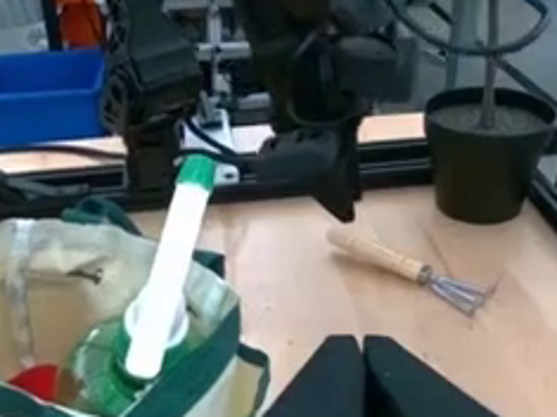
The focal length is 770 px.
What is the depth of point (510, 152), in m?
0.671
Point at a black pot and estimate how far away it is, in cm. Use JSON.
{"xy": [489, 148], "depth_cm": 66.9}
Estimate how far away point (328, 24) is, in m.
0.496
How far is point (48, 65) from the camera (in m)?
2.411
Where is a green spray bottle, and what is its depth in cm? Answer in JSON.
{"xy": [162, 280], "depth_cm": 32.2}
